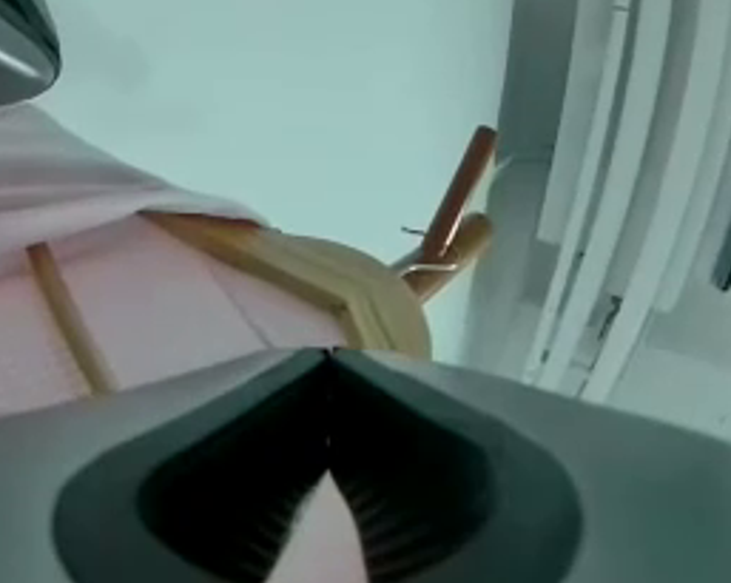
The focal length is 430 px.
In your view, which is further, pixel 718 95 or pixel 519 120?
pixel 519 120

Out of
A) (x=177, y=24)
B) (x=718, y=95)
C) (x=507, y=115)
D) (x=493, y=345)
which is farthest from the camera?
(x=493, y=345)

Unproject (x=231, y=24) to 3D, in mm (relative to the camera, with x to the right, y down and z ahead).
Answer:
(-116, -224, 307)

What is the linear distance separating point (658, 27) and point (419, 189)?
2.082 feet

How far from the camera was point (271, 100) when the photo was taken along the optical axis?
15.31 inches

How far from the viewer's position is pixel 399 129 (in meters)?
0.60

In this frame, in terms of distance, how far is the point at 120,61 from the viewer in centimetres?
25.2

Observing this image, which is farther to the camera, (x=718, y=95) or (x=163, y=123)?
(x=718, y=95)

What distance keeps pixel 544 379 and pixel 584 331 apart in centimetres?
21.4

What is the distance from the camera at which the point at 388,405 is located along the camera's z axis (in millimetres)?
90

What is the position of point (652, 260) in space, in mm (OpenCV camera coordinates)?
(708, -37, 992)

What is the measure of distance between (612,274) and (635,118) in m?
0.42

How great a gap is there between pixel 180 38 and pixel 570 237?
1050 mm

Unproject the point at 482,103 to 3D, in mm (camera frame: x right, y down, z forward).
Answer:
(246, -367, 802)

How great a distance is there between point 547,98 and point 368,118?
692 millimetres

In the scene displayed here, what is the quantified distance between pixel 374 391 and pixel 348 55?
17.95 inches

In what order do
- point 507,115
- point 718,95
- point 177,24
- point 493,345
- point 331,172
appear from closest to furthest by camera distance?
point 177,24 → point 331,172 → point 718,95 → point 507,115 → point 493,345

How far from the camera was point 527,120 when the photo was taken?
3.402 feet

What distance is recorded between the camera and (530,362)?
1344 mm

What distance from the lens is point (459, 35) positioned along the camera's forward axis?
61.7 centimetres

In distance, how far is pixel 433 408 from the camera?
0.08 metres

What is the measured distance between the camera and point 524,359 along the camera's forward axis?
1.51m

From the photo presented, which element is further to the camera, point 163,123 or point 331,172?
point 331,172
